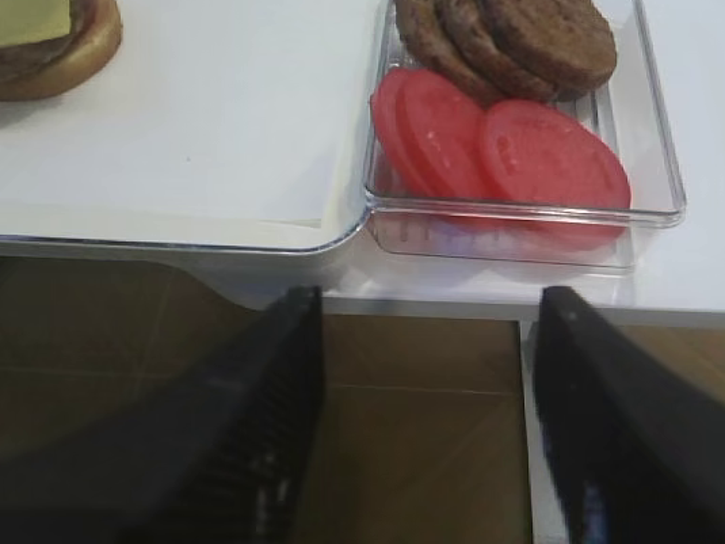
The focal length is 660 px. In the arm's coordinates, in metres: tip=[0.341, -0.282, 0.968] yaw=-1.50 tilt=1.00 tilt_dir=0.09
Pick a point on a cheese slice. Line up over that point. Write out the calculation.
Cheese slice: pixel (33, 8)
Spot straight below the gripper: (439, 506)
Offset right in the image ~ -0.204 m
Offset up in the image ~ 0.224 m
Image right, in the arm's axes = (cos(yaw), sin(yaw)) = (cos(-1.50), sin(-1.50)) = (0.071, -0.997)
Image up, in the arm's axes = (-sin(yaw), cos(yaw)) = (0.997, 0.071)
Move = offset right * image right + offset up * image up = -0.204 * (0.071, -0.997) + 0.224 * (0.997, 0.071) = (0.209, 0.219) m
New position = tip + move = (0.341, -0.282) + (0.209, 0.219) = (0.550, -0.063) m
Distance to move = sqrt(0.209**2 + 0.219**2) = 0.303 m
Lined up before moving (within 0.02 m)? 0.303 >= 0.02, so no
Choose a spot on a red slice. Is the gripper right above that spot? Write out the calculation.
Red slice: pixel (385, 96)
Spot straight below the gripper: (439, 506)
Offset right in the image ~ -0.021 m
Offset up in the image ~ 0.152 m
Image right, in the arm's axes = (cos(yaw), sin(yaw)) = (cos(-1.50), sin(-1.50)) = (0.071, -0.997)
Image up, in the arm's axes = (-sin(yaw), cos(yaw)) = (0.997, 0.071)
Move = offset right * image right + offset up * image up = -0.021 * (0.071, -0.997) + 0.152 * (0.997, 0.071) = (0.150, 0.032) m
New position = tip + move = (0.341, -0.282) + (0.150, 0.032) = (0.491, -0.250) m
Distance to move = sqrt(0.150**2 + 0.032**2) = 0.153 m
Lined up (within 0.02 m)? 0.153 >= 0.02, so no
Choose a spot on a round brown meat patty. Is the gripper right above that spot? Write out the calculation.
Round brown meat patty: pixel (542, 18)
Spot straight below the gripper: (439, 506)
Offset right in the image ~ 0.055 m
Offset up in the image ~ 0.223 m
Image right, in the arm's axes = (cos(yaw), sin(yaw)) = (cos(-1.50), sin(-1.50)) = (0.071, -0.997)
Image up, in the arm's axes = (-sin(yaw), cos(yaw)) = (0.997, 0.071)
Move = offset right * image right + offset up * image up = 0.055 * (0.071, -0.997) + 0.223 * (0.997, 0.071) = (0.226, -0.039) m
New position = tip + move = (0.341, -0.282) + (0.226, -0.039) = (0.567, -0.321) m
Distance to move = sqrt(0.226**2 + (-0.039)**2) = 0.229 m
Lined up (within 0.02 m)? 0.229 >= 0.02, so no
